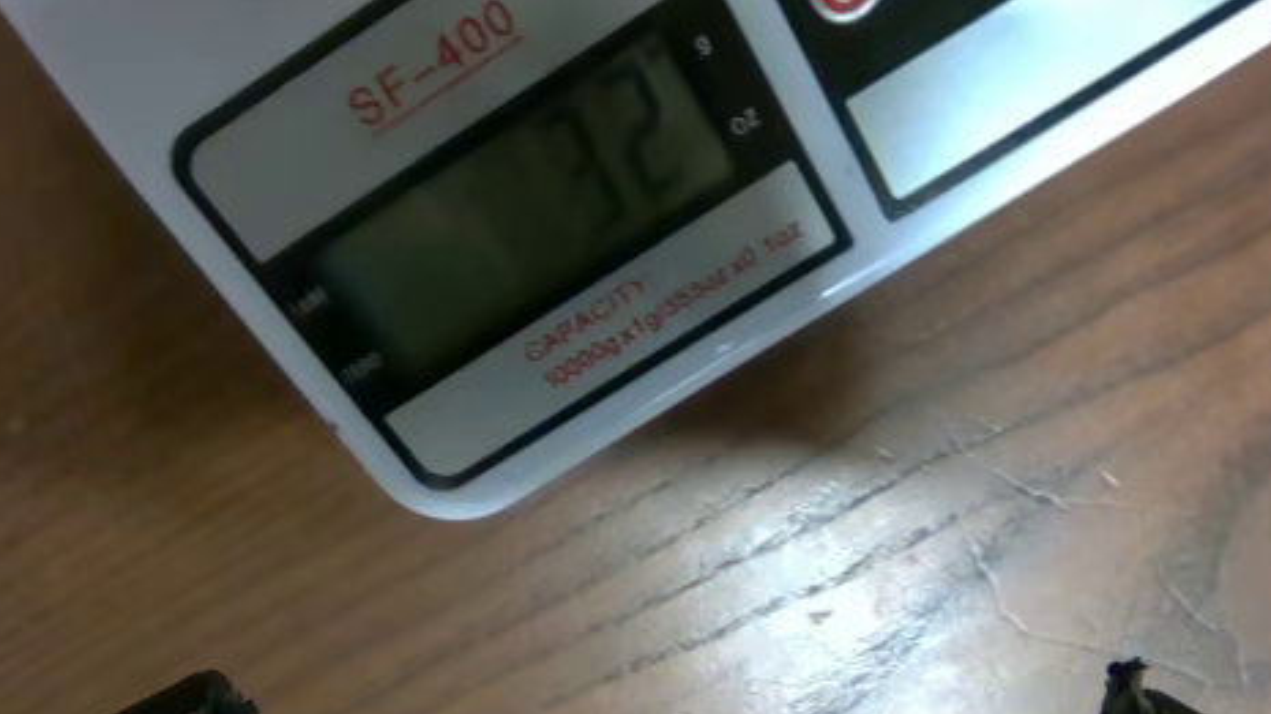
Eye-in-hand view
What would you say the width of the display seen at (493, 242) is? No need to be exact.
0.02 m
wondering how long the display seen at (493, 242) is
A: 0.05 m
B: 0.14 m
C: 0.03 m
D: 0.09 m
A
